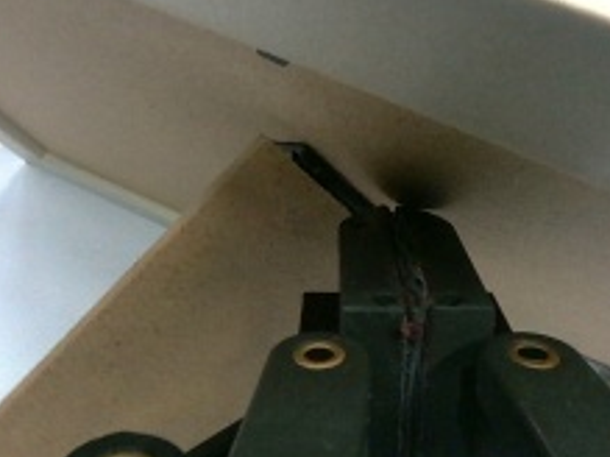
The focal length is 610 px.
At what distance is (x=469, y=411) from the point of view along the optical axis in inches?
3.10

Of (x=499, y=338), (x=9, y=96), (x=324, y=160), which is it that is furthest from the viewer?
(x=9, y=96)

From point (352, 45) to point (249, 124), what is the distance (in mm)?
71

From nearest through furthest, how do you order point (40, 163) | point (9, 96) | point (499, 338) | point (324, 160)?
point (499, 338) < point (324, 160) < point (9, 96) < point (40, 163)

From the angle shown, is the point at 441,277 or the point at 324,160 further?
the point at 324,160

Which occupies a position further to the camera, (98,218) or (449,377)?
(98,218)

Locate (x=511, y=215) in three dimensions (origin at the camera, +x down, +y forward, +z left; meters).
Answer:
(-0.003, 0.126, -0.044)

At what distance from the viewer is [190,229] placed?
0.114 metres

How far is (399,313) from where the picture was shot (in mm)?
81

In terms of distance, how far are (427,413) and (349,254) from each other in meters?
0.028

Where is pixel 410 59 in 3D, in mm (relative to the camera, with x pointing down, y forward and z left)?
(-17, 62, -11)

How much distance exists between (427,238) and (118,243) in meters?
0.175

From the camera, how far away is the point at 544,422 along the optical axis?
0.060 m

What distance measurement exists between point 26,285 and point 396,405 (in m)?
0.192

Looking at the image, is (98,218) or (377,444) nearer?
(377,444)

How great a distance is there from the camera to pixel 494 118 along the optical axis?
7.7 centimetres

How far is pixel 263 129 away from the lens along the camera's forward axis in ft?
0.430

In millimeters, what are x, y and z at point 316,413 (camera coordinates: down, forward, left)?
(19, 63, -1)

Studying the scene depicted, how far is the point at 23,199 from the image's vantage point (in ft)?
0.842

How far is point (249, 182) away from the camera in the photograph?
12.3 cm

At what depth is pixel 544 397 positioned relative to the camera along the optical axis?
0.210 feet

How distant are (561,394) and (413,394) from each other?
0.88 inches

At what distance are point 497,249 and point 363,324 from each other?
0.240ft
